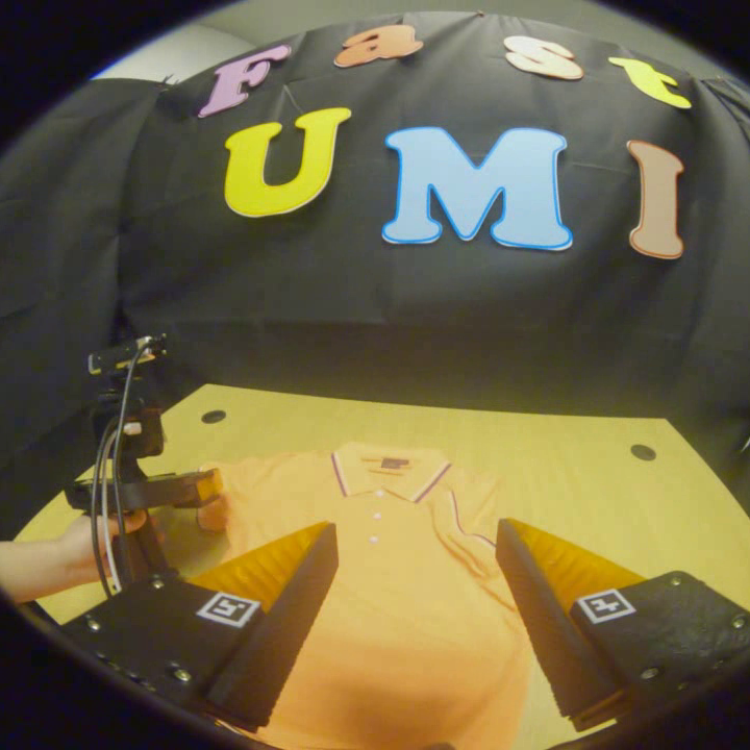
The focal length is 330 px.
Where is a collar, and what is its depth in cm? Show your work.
Pixel: (375, 467)
Opposite edges: (334, 468), (440, 477)
Span in pixels = √((440 − 334)² + (477 − 468)²) = 106 px
Physical span ≈ 14.9 cm
Distance from the camera = focal length × physical span / span in pixels = 330 × 14.9 / 106 = 46.4 cm
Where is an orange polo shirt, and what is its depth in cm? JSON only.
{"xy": [417, 623], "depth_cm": 24.2}
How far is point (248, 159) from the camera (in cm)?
50.8
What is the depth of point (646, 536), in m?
0.315
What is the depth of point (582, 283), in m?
0.547
